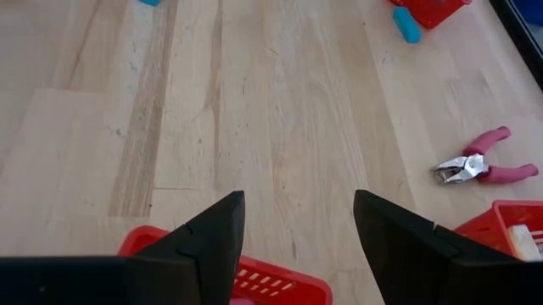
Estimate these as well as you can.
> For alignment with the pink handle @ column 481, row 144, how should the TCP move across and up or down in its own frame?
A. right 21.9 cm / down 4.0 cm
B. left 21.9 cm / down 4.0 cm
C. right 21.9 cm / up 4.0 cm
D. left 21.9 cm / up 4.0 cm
A
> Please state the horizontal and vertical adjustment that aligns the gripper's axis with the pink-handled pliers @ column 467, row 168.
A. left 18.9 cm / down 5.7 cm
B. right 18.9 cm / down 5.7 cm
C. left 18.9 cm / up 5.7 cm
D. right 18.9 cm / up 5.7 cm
B
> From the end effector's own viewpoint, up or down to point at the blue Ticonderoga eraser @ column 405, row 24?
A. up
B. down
A
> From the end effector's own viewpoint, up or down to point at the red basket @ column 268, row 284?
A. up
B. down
B
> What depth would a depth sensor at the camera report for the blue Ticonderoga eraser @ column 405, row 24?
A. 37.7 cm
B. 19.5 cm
A
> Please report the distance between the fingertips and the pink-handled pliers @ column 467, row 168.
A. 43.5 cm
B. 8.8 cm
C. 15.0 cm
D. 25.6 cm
D
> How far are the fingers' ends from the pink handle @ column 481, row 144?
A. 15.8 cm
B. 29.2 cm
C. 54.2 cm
B
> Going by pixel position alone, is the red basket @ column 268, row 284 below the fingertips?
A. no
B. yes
B
